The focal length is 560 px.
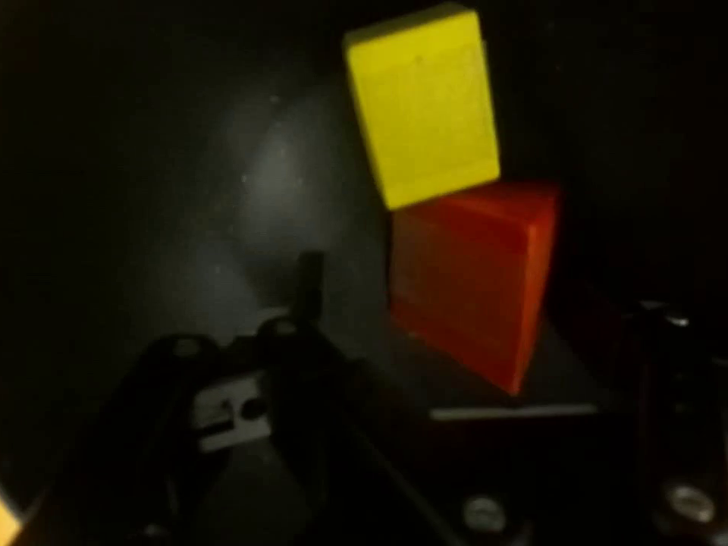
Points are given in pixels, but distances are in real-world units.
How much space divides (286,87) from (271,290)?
64mm

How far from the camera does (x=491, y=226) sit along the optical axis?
5.62 inches

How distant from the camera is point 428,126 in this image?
0.140 metres

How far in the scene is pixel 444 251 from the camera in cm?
15.6

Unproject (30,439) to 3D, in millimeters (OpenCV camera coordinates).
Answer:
(-81, 40, 135)

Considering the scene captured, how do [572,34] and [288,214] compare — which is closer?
[572,34]

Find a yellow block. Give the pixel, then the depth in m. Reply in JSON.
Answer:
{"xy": [426, 113], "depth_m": 0.138}

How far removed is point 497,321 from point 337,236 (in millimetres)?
59

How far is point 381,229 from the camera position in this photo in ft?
0.586

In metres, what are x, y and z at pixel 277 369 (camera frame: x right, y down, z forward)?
(-0.016, 0.018, 0.105)

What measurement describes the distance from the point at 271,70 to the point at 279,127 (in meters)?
0.017

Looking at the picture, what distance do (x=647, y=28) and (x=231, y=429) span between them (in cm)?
13.9

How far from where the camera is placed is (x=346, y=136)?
169mm

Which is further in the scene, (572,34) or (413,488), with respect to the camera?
(572,34)

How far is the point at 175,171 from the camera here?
158mm

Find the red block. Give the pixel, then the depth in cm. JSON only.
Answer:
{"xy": [462, 287], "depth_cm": 15.6}

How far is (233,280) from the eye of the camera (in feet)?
0.587

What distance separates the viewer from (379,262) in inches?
7.17

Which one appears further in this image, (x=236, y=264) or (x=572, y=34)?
(x=236, y=264)
